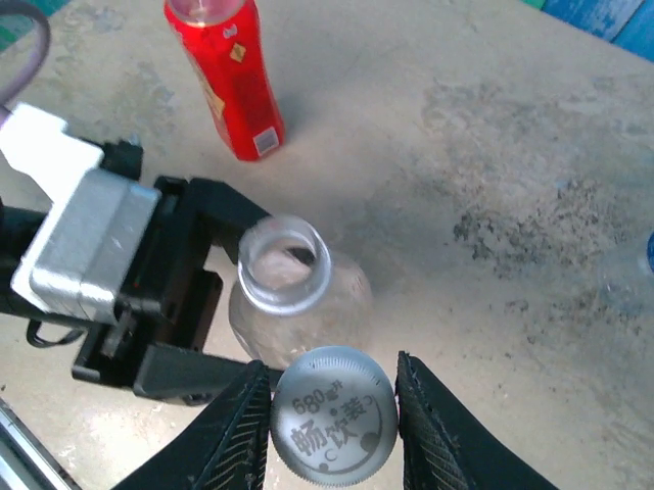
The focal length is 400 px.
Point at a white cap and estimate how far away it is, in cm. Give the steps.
Location: (334, 408)
Endpoints: (271, 415), (396, 415)
Apparent size = 396 - 271 = 125 px
Physical size ~ 3.0 cm
Distance = focal length * physical size / apparent size = 400 * 3.0 / 125 = 9.6 cm
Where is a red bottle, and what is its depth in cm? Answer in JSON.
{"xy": [217, 31], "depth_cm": 27.8}
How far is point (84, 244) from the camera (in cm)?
11.7
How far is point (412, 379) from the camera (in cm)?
8.0
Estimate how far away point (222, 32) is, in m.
0.280
